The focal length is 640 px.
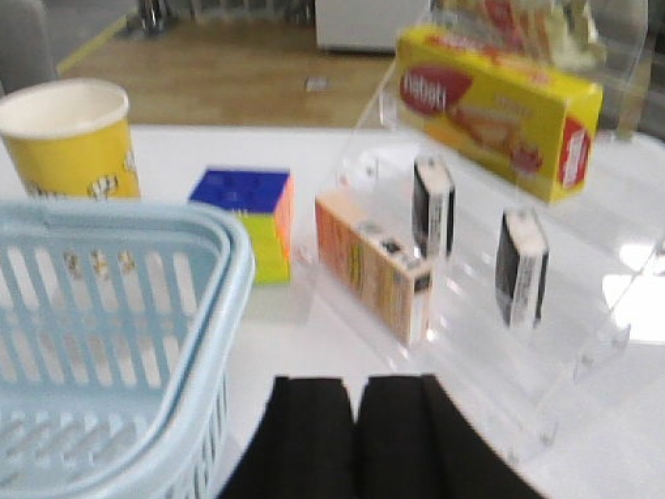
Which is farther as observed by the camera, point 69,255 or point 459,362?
point 459,362

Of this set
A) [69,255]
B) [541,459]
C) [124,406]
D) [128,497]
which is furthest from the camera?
[124,406]

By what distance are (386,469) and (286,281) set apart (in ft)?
1.820

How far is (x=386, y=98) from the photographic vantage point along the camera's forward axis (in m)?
0.605

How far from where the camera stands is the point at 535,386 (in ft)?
1.738

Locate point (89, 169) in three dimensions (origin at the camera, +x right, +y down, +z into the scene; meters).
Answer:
(-0.213, -0.071, 0.572)

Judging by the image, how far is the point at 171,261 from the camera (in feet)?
1.407

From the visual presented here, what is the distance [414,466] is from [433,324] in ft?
1.654

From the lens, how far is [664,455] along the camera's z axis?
0.473 meters

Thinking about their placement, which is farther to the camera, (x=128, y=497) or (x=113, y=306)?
(x=113, y=306)

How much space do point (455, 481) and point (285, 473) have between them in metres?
0.023

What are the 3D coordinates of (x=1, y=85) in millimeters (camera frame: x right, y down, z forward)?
(-823, -408, 1632)

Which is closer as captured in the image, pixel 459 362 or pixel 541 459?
pixel 541 459

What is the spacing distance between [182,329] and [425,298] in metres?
0.198

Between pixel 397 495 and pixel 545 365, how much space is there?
497 mm

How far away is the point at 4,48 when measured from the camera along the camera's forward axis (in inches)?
63.19

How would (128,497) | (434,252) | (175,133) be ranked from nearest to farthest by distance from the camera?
(128,497)
(434,252)
(175,133)

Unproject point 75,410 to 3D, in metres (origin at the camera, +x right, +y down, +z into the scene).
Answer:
(-0.200, 0.125, 0.507)

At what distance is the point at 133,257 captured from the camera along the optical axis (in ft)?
1.418

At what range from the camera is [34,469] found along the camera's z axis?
46.8 centimetres

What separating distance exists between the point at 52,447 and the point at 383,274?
286 mm

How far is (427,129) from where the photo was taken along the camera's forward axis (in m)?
0.570

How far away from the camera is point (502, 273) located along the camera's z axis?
0.474 meters
